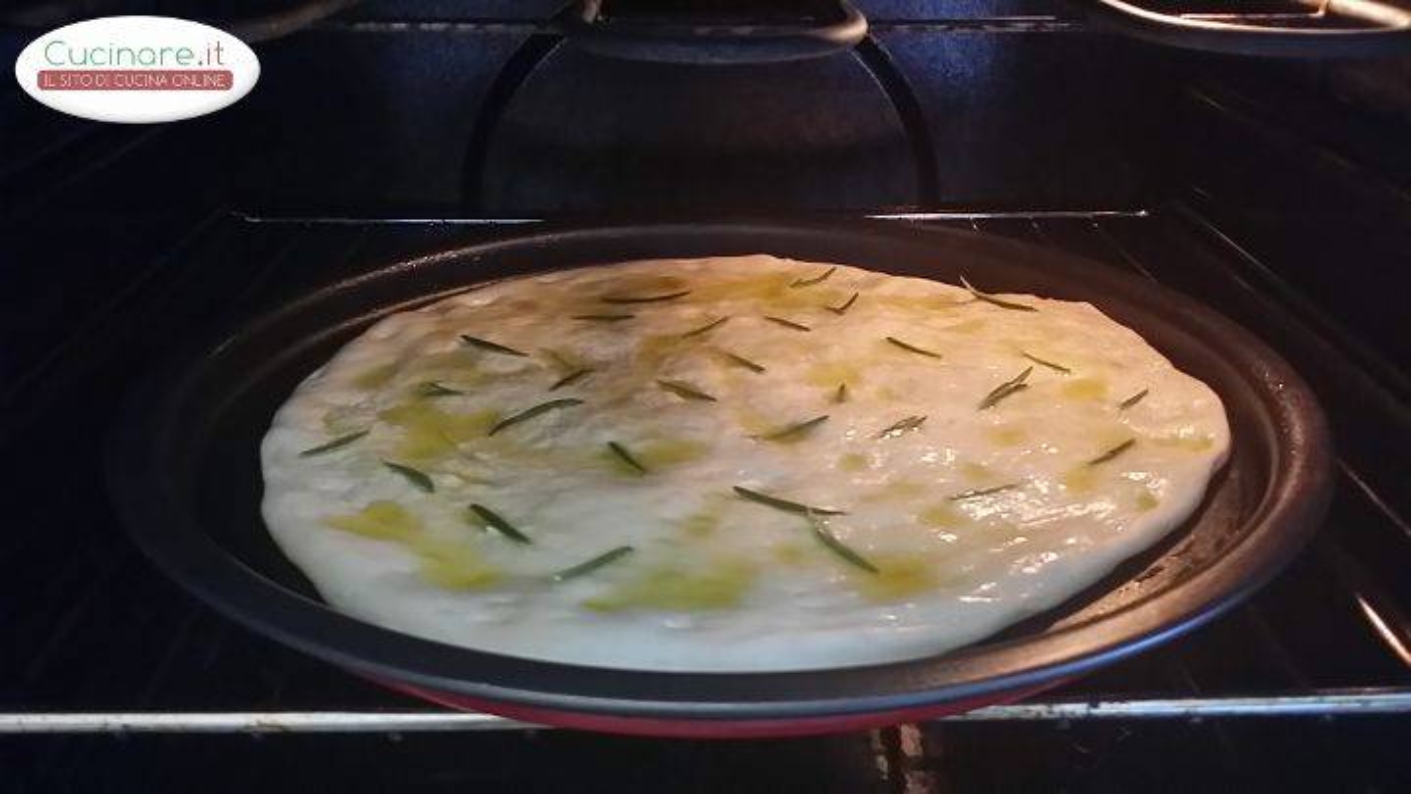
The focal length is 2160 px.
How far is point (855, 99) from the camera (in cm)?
77.1
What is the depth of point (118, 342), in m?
0.682
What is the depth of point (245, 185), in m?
0.780
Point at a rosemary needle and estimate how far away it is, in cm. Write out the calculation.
Position in the image: (784, 502)
Endpoints: (735, 491), (845, 514)
Apparent size = √((845 - 735)² + (514 - 491)²) = 112 px
Actual size ≈ 2.9 cm
Distance from the camera = focal length × actual size / apparent size = 2160 × 2.9 / 112 = 55.9 cm
